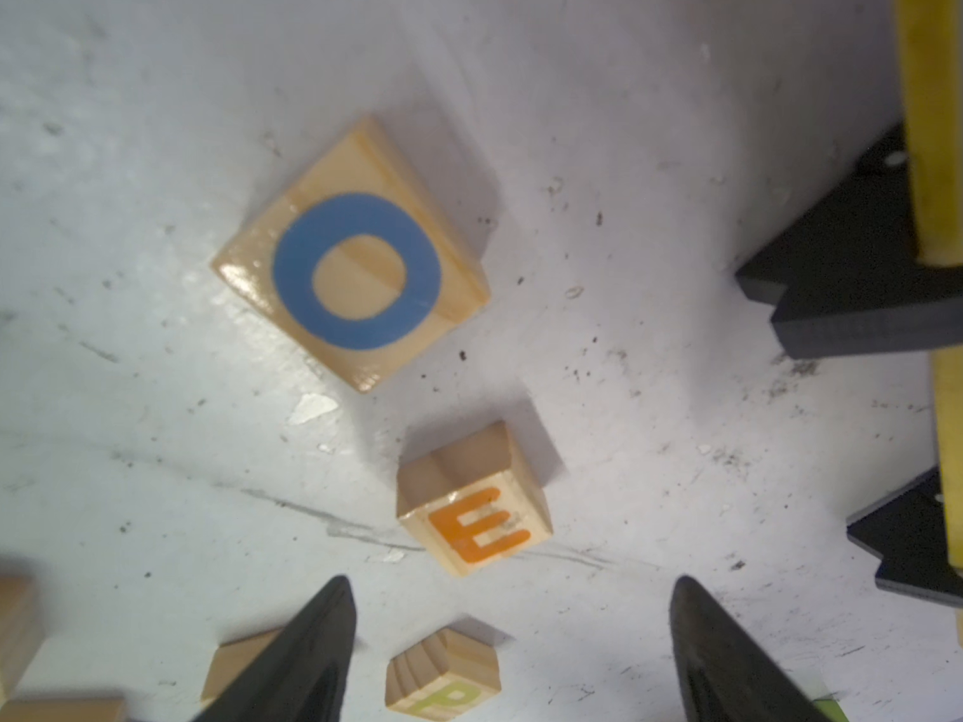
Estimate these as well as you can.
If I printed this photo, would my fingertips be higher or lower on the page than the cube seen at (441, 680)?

higher

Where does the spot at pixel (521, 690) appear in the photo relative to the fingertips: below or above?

below

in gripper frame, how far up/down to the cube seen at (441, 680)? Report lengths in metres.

down 0.068 m

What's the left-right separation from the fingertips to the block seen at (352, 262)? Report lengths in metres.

left 0.025 m

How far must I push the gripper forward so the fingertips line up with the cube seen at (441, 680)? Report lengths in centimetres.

2.1 cm

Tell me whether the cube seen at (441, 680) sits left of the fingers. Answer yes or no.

yes

